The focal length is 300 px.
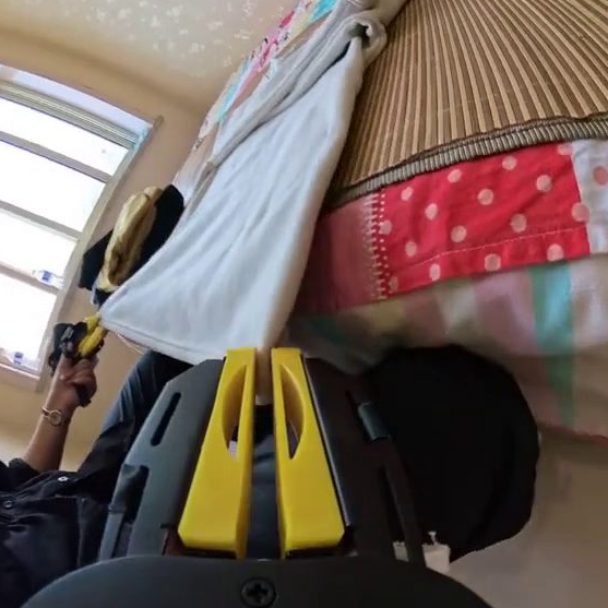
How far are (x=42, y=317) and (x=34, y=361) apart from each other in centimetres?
33.1

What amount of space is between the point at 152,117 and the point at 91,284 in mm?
1697

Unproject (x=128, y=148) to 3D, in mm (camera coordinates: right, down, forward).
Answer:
(-1428, -1403, 2195)

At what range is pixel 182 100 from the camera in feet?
7.223

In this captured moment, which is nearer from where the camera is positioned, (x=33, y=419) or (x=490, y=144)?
(x=490, y=144)

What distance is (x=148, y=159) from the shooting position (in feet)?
6.646

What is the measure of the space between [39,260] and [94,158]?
3.198 feet

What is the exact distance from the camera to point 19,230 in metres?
1.571

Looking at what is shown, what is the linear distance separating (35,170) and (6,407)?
1.833m

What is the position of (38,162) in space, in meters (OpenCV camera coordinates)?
(-1.980, -1.240, 1.692)

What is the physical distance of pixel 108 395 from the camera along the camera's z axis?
1749mm

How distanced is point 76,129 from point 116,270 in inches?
83.79

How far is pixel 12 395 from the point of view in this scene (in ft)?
4.683

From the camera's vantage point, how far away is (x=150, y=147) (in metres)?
2.037

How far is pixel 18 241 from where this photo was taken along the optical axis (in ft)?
5.125

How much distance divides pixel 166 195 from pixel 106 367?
55.38 inches

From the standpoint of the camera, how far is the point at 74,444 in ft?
5.150

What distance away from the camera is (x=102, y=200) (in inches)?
74.98

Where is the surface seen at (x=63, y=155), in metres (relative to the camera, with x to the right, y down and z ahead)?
(-1.819, -1.293, 1.818)
